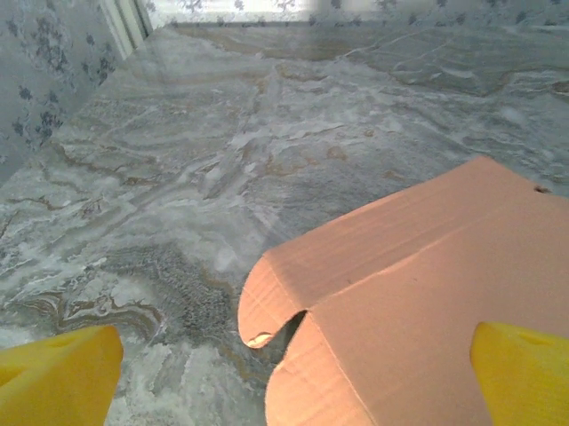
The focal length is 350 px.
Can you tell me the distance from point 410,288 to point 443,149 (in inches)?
5.13

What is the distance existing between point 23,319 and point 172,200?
0.101 metres

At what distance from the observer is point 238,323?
16.9 centimetres

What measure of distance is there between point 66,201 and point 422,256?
0.745 ft

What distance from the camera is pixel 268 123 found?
10.89 inches

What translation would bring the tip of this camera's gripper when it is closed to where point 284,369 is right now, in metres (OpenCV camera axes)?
(-0.003, 0.029, 0.049)

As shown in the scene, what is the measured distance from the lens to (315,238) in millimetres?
180

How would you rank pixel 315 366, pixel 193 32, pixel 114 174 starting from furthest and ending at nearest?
pixel 193 32 → pixel 114 174 → pixel 315 366

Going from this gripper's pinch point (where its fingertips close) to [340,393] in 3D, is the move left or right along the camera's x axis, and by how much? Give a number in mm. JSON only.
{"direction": "right", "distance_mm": 18}

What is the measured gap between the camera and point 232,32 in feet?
1.322

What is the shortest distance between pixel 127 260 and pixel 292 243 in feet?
0.316

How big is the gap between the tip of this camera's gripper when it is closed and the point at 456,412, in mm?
75

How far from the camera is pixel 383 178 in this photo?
0.746 feet

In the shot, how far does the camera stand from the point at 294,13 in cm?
41.5

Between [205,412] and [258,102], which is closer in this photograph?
[205,412]

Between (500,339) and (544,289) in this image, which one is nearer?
(500,339)

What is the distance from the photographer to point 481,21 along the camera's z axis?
390 millimetres

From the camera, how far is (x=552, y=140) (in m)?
0.240

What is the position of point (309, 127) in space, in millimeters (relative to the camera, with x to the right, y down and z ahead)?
(16, -67, 269)

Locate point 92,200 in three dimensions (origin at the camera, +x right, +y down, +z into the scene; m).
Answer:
(-0.133, -0.009, 0.233)

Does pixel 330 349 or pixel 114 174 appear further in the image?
pixel 114 174

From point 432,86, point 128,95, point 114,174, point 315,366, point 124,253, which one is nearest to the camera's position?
point 315,366

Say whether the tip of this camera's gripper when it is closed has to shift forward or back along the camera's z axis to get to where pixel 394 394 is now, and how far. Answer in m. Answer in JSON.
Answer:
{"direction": "forward", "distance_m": 0.034}

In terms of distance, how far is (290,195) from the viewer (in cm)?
22.3

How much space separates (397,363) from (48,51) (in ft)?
1.339

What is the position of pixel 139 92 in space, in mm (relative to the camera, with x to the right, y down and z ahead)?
(-140, -113, 324)

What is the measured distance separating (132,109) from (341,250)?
0.783 feet
